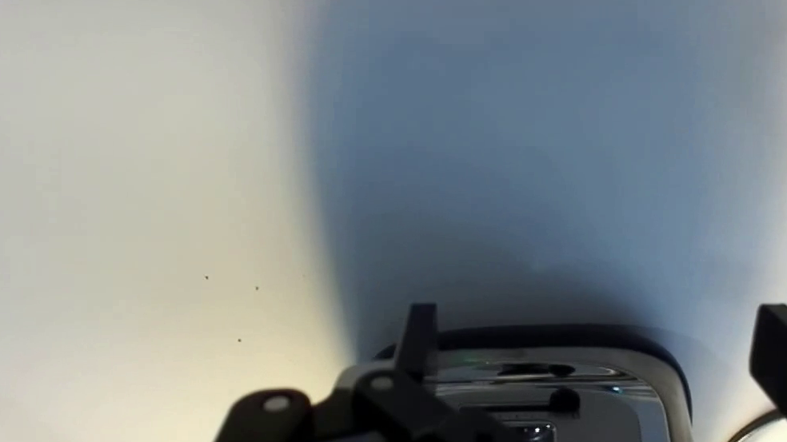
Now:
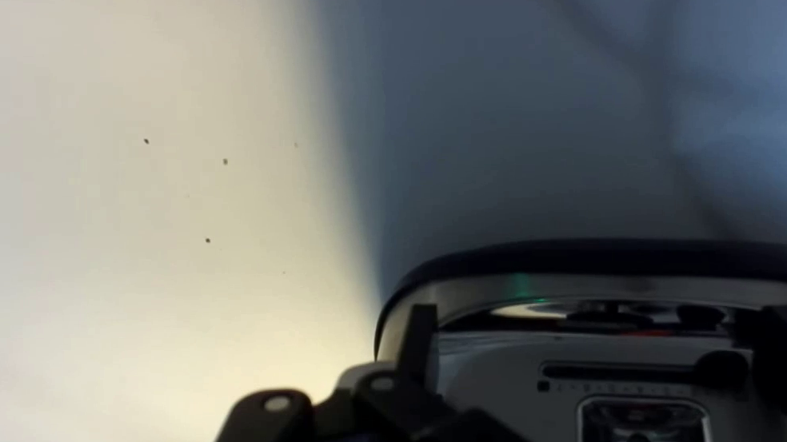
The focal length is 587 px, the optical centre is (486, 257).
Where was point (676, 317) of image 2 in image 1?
[539, 372]
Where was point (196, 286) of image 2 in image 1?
[228, 374]
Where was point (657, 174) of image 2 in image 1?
[528, 284]
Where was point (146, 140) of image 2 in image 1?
[207, 277]
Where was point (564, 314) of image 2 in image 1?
[467, 372]
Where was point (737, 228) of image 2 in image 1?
[584, 315]
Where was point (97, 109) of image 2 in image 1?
[178, 260]
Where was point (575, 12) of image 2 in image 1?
[465, 199]
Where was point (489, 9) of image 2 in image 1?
[417, 200]
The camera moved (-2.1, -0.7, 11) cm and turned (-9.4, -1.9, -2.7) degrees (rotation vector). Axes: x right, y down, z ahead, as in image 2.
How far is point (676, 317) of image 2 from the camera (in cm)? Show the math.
In image 1: (539, 372)
Lens distortion: small
With the camera's turn undone = (539, 372) rotated by (9.4, 1.9, 2.7) degrees = (554, 277)
Parallax in x = 554 - 676 = -122 px
Pixels from centre = 554 - 486 = 68 px
Depth = (focal length × move right - pixels from centre × move ahead) / parallax = (587 × (-2.1) - 68 × 11) / (-122) = (-1232.7 - 748) / (-122) = -1980.7 / (-122) = 16.2 cm
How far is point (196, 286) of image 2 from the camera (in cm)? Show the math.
In image 1: (228, 374)
Lens distortion: small
With the camera's turn undone = (228, 374) rotated by (9.4, 1.9, 2.7) degrees = (252, 264)
Parallax in x = 252 - 196 = 56 px
Pixels from centre = 252 - 486 = -234 px
Depth = (focal length × move right - pixels from centre × move ahead) / parallax = (587 × (-2.1) - (-234) × 11) / 56 = (-1232.7 - (-2574)) / 56 = 1341.3 / 56 = 24.0 cm
